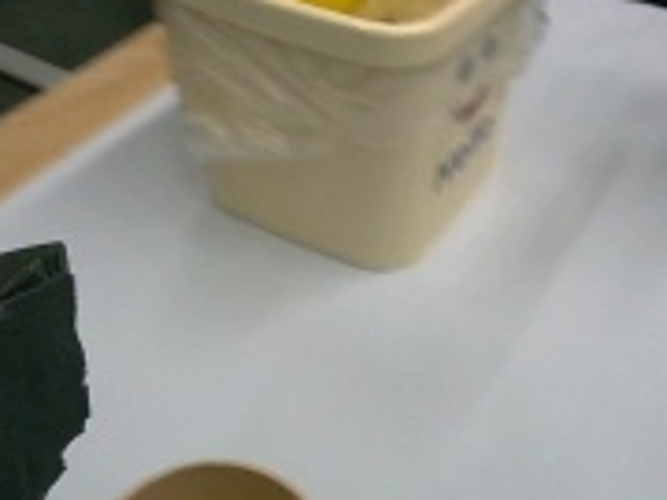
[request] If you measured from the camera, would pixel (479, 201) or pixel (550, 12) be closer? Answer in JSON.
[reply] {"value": "pixel (479, 201)"}
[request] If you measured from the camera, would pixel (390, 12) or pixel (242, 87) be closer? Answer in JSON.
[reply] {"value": "pixel (242, 87)"}
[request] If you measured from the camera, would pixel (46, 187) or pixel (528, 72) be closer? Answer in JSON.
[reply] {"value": "pixel (46, 187)"}
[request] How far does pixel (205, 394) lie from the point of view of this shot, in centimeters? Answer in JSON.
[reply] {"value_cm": 38.3}
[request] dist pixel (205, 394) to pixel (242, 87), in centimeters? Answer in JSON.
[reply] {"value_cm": 14.9}
